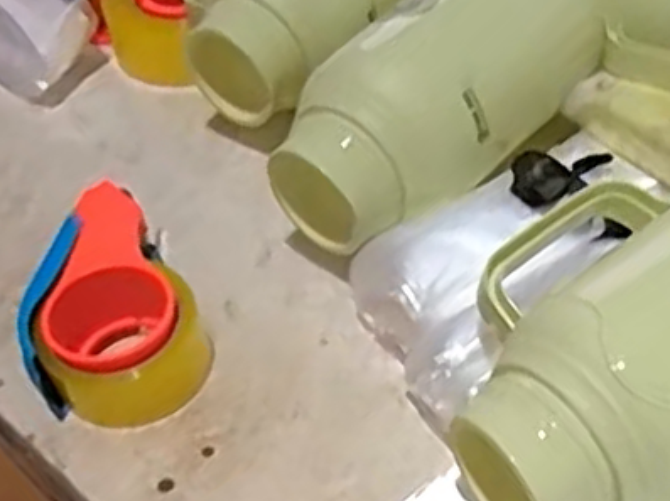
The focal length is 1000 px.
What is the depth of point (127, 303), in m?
0.606
